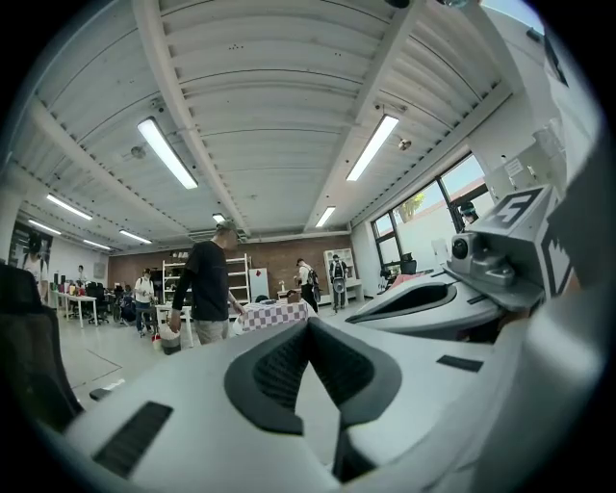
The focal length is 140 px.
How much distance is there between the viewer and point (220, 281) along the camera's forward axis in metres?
1.063

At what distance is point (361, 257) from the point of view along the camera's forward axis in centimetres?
517.9

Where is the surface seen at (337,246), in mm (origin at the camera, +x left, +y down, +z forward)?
(-1185, 140, 5470)

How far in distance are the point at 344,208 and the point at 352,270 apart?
7.964 feet

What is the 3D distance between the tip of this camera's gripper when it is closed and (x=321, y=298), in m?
5.097

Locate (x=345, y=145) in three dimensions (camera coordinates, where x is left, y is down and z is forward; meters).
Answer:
(-0.536, -1.351, 1.759)

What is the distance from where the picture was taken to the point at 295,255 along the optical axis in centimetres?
505.7

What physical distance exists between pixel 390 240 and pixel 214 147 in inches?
189.20

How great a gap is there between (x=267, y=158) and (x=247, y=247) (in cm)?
343.0

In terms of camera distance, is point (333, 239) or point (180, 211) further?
point (333, 239)

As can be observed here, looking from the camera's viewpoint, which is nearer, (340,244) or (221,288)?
(221,288)

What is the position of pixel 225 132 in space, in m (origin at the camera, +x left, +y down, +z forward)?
(0.999, -1.378, 1.406)

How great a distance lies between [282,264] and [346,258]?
7.797ft

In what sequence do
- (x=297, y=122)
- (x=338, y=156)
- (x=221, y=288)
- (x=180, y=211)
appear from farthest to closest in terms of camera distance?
(x=180, y=211) → (x=338, y=156) → (x=297, y=122) → (x=221, y=288)

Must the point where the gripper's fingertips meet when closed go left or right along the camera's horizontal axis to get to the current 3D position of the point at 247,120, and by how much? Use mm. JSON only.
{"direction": "left", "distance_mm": 693}

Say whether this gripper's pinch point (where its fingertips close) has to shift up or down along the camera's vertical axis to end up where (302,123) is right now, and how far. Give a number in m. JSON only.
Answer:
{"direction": "up", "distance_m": 1.547}

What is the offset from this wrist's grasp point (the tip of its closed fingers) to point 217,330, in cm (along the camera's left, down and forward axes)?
(70.2, 62.9, 81.8)

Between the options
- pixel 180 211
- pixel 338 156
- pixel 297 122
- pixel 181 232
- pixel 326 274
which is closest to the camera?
pixel 297 122

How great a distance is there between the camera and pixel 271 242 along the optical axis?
500.7 cm

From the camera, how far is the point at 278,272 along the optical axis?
4.774 metres

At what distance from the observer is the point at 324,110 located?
1.345 metres

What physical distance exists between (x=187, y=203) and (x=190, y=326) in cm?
251.1

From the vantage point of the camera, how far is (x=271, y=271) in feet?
15.569

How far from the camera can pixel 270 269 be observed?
476.4 cm

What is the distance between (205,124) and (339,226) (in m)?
5.161

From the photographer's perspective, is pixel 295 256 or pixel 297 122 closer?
pixel 297 122

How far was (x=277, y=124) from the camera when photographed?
1476mm
